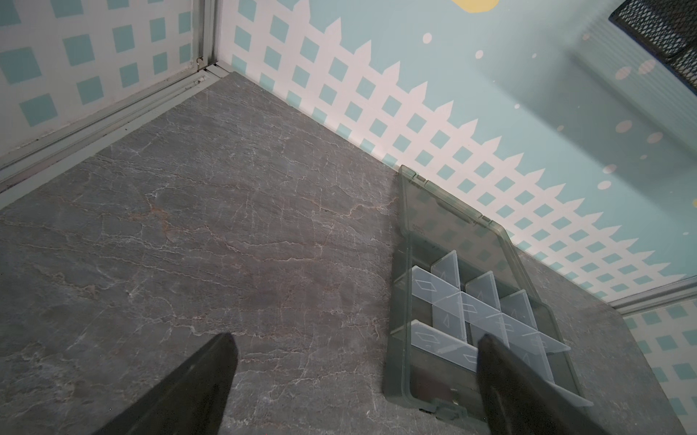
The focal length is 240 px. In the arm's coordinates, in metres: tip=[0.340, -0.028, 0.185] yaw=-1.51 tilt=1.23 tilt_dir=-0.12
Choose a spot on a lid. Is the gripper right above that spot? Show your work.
Lid: pixel (434, 215)
Where the gripper would land: (257, 401)
Offset right in the picture ~ 0.280 m
Offset up in the picture ~ 0.297 m
Picture right, in the arm's axes = (cos(yaw), sin(yaw)) = (cos(-1.51), sin(-1.51)) = (0.061, -0.998)
Picture up, in the arm's axes = (-sin(yaw), cos(yaw)) = (0.998, 0.061)
Move = offset right * picture right + offset up * picture up = 0.280 * (0.061, -0.998) + 0.297 * (0.998, 0.061) = (0.313, -0.261) m
Target = tip + move = (0.340, -0.028) + (0.313, -0.261) = (0.653, -0.289) m
Length of the move = sqrt(0.313**2 + (-0.261)**2) = 0.408 m
Lined up (within 0.02 m)? 0.408 >= 0.02, so no
